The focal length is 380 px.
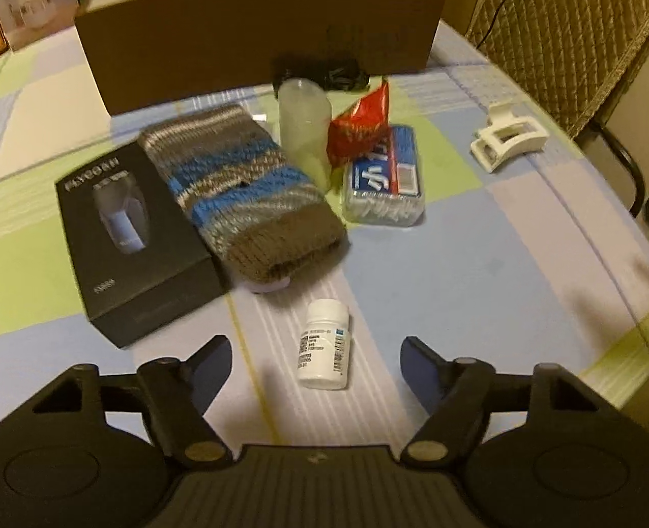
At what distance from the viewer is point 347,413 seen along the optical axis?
21.1 centimetres

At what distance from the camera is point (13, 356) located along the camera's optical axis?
0.201 meters

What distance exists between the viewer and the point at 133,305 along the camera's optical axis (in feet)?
0.619

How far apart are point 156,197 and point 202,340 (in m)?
0.094

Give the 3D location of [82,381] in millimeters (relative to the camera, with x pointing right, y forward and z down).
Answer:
(-61, 79, 31)

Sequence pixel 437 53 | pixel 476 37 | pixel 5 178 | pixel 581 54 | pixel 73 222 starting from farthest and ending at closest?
pixel 476 37, pixel 581 54, pixel 437 53, pixel 5 178, pixel 73 222

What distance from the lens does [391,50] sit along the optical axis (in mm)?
341

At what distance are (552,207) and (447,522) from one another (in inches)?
12.95

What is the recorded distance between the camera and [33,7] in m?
0.335

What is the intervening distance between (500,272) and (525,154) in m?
0.148

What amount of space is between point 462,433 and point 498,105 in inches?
12.96

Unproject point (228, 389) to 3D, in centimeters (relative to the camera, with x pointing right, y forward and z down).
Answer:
(-5.7, 21.2, 7.5)

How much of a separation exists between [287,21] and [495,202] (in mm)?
240

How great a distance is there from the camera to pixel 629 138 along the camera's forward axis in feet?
2.025

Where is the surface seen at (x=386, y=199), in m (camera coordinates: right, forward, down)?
(0.042, 0.253, -0.044)

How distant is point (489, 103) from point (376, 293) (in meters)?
0.273

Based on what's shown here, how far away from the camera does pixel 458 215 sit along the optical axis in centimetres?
28.5

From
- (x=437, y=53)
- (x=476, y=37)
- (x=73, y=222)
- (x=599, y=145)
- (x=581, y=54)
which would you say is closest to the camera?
(x=73, y=222)

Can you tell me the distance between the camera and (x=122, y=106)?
30.3 centimetres

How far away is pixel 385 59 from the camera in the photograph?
0.351 meters

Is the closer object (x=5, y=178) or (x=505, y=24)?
(x=5, y=178)

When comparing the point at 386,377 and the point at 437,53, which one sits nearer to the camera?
the point at 386,377

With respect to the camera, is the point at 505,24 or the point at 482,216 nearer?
the point at 482,216
